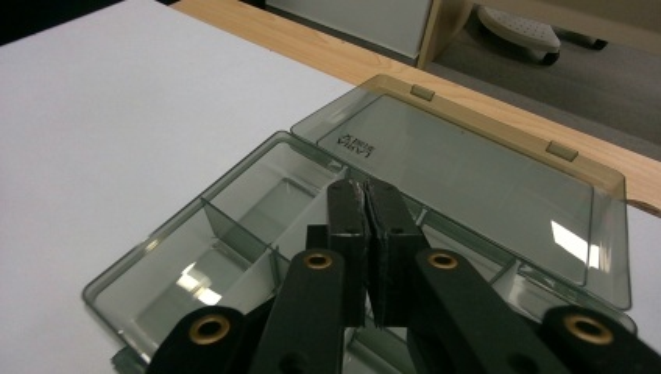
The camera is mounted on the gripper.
Q: Given 0.2 metres, is the surface at <125, 28> nearer the camera than that?
A) No B) Yes
A: A) No
Q: farther from camera: the dividers at <236, 223> or the surface at <476, 128>?
A) the dividers at <236, 223> B) the surface at <476, 128>
A: B) the surface at <476, 128>
Q: I need the depth offset of the surface at <621, 218> relative to the surface at <452, 267>, please.
A) 0.304 metres B) 1.317 metres C) 0.146 metres D) 0.633 metres
A: C) 0.146 metres
Q: please estimate depth for the surface at <293, 179>
A) 0.121 metres B) 0.033 metres C) 0.063 metres D) 0.232 metres
A: D) 0.232 metres
Q: What distance separates the surface at <357, 100> from the camera?
A) 0.713 metres B) 0.443 metres C) 0.275 metres D) 1.147 metres
A: C) 0.275 metres
